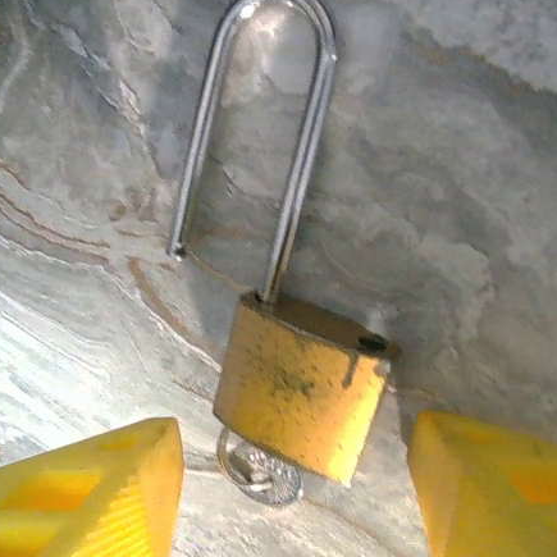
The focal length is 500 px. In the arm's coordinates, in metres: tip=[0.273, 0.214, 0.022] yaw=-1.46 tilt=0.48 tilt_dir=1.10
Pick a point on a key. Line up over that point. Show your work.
Key: at (259, 468)
Spot straight below the gripper: (301, 439)
Offset right in the picture ~ -0.015 m
Offset up in the picture ~ -0.015 m
Picture right, in the arm's axes = (cos(yaw), sin(yaw)) = (cos(-1.46), sin(-1.46)) = (0.111, -0.994)
Picture up, in the arm's axes = (-sin(yaw), cos(yaw)) = (0.994, 0.111)
Move = offset right * picture right + offset up * picture up = -0.015 * (0.111, -0.994) + (-0.015) * (0.994, 0.111) = (-0.017, 0.013) m
New position = tip + move = (0.273, 0.214) + (-0.017, 0.013) = (0.256, 0.227) m
Distance to move = sqrt((-0.017)**2 + 0.013**2) = 0.021 m
Lined up before moving (within 0.02 m)? 0.021 >= 0.02, so no
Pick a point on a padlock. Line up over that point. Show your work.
Padlock: at (301, 401)
Spot straight below the gripper: (301, 439)
Offset right in the picture ~ 0.003 m
Offset up in the picture ~ 0.013 m
Picture right, in the arm's axes = (cos(yaw), sin(yaw)) = (cos(-1.46), sin(-1.46)) = (0.111, -0.994)
Picture up, in the arm's axes = (-sin(yaw), cos(yaw)) = (0.994, 0.111)
Move = offset right * picture right + offset up * picture up = 0.003 * (0.111, -0.994) + 0.013 * (0.994, 0.111) = (0.013, -0.002) m
New position = tip + move = (0.273, 0.214) + (0.013, -0.002) = (0.286, 0.212) m
Distance to move = sqrt(0.013**2 + (-0.002)**2) = 0.013 m
Lined up before moving (within 0.02 m)? 0.013 < 0.02, so yes
